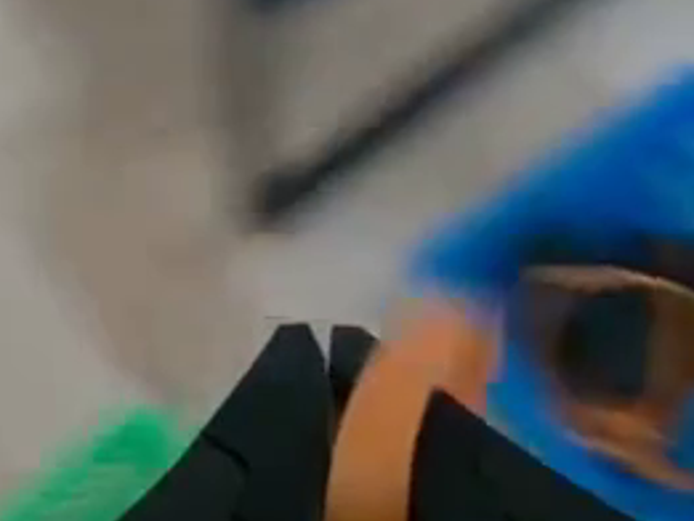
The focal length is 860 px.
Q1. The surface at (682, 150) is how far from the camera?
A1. 27.8 cm

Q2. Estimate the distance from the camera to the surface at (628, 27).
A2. 33.1 cm

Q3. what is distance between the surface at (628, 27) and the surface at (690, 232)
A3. 9.7 cm

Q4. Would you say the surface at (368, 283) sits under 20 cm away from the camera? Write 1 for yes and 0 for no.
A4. 0

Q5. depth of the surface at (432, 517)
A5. 6.7 cm

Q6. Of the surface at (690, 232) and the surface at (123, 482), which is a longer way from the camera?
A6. The surface at (690, 232)

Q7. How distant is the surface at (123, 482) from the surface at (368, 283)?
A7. 10.6 cm

